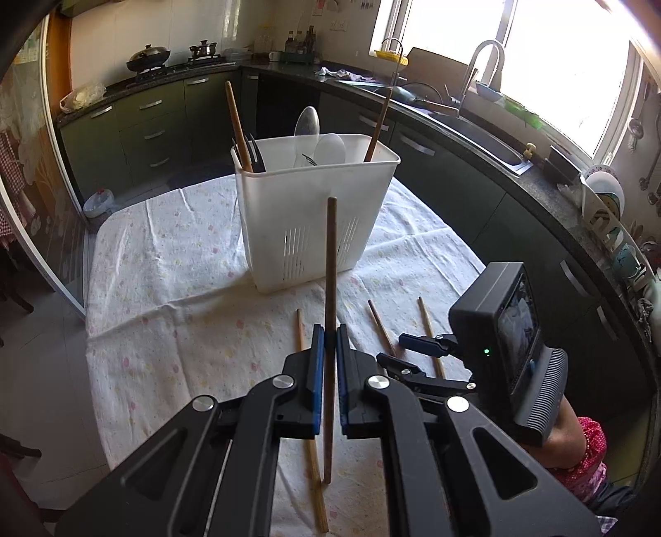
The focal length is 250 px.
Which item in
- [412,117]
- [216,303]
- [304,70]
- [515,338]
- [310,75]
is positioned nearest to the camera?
[515,338]

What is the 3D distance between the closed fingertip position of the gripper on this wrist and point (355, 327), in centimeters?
15.2

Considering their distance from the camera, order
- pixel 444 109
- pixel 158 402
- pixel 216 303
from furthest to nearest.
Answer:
1. pixel 444 109
2. pixel 216 303
3. pixel 158 402

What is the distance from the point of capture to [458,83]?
2.522 feet

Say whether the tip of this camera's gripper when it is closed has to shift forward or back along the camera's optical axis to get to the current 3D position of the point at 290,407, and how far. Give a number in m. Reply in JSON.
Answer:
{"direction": "back", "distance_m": 0.058}

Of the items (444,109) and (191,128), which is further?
(191,128)

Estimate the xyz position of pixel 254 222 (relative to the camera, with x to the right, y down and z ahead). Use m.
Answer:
(-0.060, -0.039, 0.197)

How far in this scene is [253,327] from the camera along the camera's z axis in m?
0.258

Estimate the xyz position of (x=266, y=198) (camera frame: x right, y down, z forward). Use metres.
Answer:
(-0.046, -0.054, 0.181)

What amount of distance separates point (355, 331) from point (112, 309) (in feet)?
0.992

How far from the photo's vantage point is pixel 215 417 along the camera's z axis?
0.062 meters

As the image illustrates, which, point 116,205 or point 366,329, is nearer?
point 366,329

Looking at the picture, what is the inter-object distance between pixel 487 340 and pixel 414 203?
0.390 metres

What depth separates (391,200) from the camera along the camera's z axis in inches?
17.69

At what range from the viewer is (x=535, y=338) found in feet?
0.435

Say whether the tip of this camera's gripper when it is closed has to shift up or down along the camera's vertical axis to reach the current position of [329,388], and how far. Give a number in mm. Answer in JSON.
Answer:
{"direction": "down", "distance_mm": 24}

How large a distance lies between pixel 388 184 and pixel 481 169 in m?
0.507

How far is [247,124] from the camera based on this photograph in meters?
1.483

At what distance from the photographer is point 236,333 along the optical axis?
0.250 m

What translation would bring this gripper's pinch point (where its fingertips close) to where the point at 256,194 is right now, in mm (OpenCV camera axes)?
(-52, -90, 43)

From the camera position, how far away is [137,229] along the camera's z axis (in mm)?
315

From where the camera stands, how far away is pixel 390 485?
0.044 m

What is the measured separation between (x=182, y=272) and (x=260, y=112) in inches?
55.47

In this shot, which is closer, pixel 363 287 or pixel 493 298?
pixel 493 298

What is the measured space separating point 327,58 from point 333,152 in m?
1.764

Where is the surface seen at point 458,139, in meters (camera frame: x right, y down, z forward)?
(0.369, -0.371, 0.584)

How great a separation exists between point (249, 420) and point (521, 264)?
0.189m
